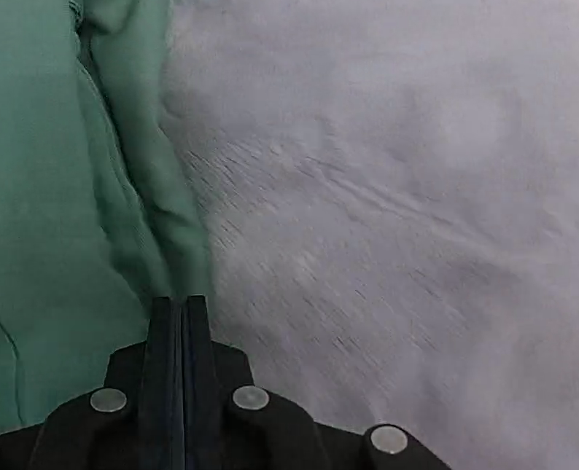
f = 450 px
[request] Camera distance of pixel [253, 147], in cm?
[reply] 13.6
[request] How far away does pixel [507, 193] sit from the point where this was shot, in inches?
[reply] 4.9
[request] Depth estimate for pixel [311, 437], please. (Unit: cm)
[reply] 7.2
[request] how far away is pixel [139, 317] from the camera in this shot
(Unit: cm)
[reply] 12.4
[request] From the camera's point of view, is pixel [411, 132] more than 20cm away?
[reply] nope
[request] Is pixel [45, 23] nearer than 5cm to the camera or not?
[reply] nope
